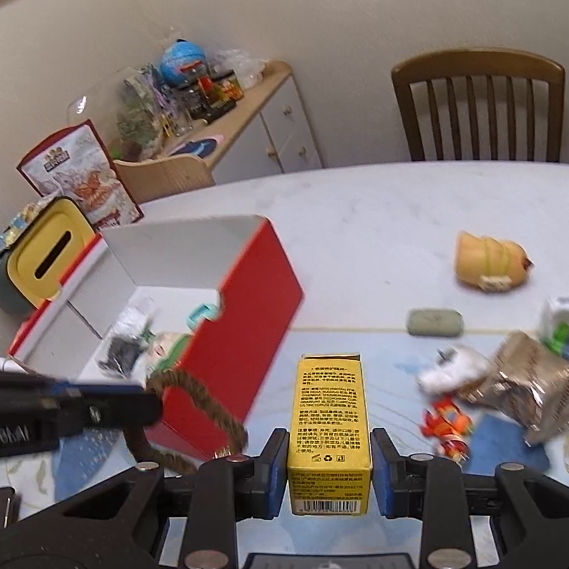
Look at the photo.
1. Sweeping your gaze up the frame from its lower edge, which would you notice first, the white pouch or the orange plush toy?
the white pouch
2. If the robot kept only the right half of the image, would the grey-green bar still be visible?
yes
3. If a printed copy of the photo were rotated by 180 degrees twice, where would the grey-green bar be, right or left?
right
